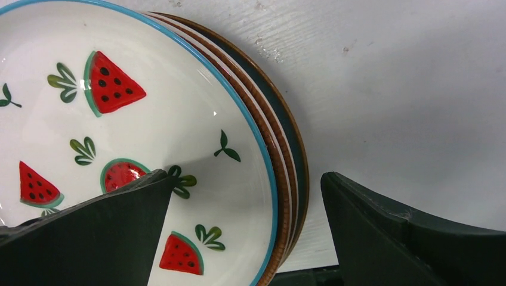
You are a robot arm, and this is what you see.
what's the side-to-side gap from the fingers to the plate located at (88, 55)
No need to be exact.
Left by 8 centimeters
From the fingertips, how far forward (along the gripper axis) is the plate located at (88, 55)? No need to be exact.
3 centimeters
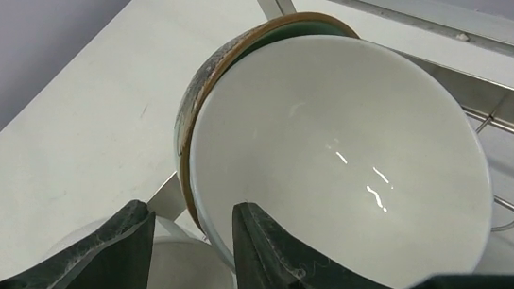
what's the side-to-side gap from the fingers to the white bowl located at (334, 139)
No need to be exact.
Right by 6 centimeters
From the fingertips, how far forward (along the gripper axis) is the white bowl located at (334, 139)? No need to be exact.
4 centimeters
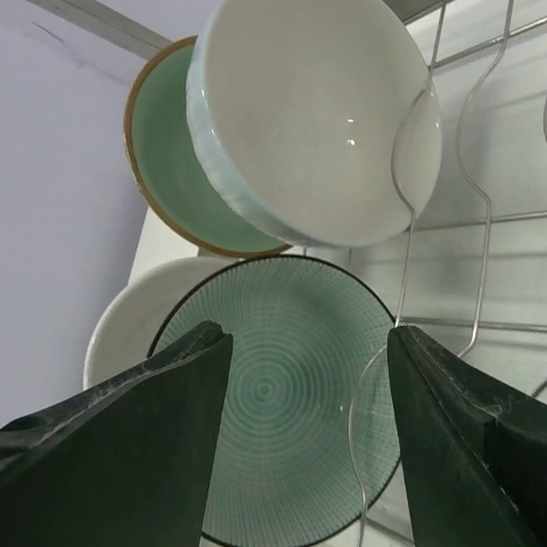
From the fingertips, how far forward (along the gripper axis) is the white bowl located at (308, 71)? No need to be exact.
12 centimeters
